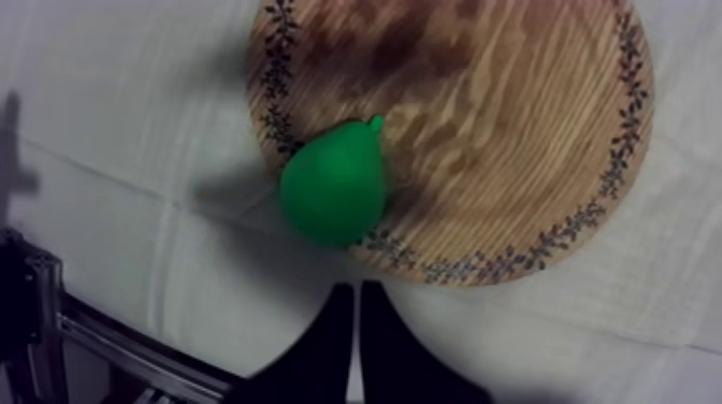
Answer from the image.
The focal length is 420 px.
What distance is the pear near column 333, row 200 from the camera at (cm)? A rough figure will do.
The depth is 24 cm.
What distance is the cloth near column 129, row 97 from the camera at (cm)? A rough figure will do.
The depth is 29 cm.
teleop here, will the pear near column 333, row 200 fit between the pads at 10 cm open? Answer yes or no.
yes
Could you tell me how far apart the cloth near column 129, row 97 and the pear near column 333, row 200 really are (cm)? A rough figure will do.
Roughly 20 cm in a straight line.
